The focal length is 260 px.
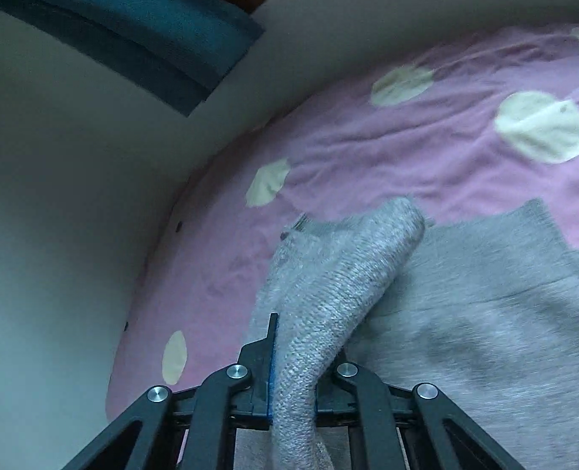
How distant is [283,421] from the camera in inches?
2.71

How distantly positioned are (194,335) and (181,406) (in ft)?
1.08

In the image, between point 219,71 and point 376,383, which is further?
point 219,71

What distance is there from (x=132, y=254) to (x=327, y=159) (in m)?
0.83

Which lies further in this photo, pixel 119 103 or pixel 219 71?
pixel 119 103

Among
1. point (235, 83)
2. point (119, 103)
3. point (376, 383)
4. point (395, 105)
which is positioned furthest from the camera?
point (119, 103)

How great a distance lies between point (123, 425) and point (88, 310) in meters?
0.92

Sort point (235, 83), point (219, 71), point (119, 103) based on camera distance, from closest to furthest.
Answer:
point (219, 71) → point (235, 83) → point (119, 103)

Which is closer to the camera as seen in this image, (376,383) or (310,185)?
(376,383)

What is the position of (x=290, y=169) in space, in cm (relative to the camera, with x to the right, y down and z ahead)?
(0.1, -9.8, 37.6)

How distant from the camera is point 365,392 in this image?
0.07 metres

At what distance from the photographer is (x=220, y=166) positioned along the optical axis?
0.64 metres

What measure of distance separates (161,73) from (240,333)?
0.49 meters

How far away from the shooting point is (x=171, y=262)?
1.924 ft

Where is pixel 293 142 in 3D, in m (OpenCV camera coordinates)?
(0.006, -0.153, 0.408)

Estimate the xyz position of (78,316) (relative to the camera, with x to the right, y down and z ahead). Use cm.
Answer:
(-72.9, 26.2, 63.7)

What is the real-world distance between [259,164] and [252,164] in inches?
1.20

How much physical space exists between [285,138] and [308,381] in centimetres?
42.6

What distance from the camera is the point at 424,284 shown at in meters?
0.17

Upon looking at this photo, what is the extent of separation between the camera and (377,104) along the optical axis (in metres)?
0.30

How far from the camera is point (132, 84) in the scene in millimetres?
555

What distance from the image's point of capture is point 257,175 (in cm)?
44.4

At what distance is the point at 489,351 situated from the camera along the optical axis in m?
0.11
